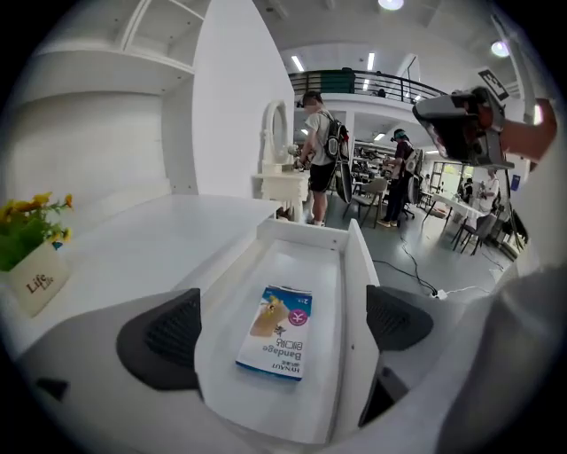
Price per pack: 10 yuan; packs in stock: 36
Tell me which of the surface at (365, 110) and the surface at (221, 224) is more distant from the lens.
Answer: The surface at (365, 110)
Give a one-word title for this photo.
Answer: Workspace
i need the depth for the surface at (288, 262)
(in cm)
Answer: Approximately 33.4 cm
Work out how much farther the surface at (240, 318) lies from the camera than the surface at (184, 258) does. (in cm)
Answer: Approximately 3.6 cm
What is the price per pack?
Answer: The price per pack is 10 yuan.
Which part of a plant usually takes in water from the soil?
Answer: The roots
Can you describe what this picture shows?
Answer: A gripper is held over an open white compartment with a small blue and white box in it, beside a white surface with a potted plant, while people stand among desks and chairs in a large room behind.
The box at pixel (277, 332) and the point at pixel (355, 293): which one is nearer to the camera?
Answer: The box
